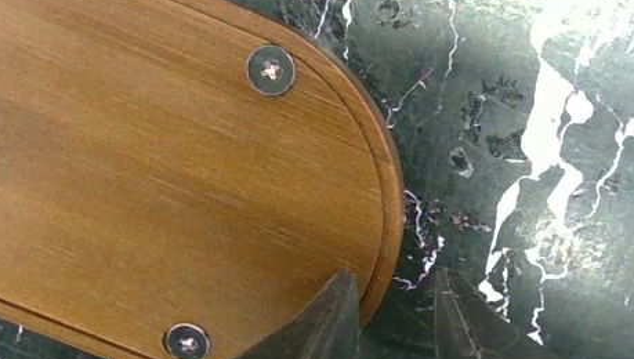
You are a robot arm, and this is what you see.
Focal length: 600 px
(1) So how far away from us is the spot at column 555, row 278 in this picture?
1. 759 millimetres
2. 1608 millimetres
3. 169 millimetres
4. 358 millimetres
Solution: 3
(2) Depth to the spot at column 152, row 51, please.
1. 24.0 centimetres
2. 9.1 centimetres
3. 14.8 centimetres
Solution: 3
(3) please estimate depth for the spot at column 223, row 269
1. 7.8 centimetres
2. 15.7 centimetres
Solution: 2
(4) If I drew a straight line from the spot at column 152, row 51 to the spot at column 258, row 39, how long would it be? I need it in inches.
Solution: 1.0 inches.
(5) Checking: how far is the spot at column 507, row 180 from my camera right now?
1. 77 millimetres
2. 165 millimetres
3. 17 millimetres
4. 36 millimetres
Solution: 2
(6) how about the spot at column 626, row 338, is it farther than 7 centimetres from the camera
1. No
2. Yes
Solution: 2
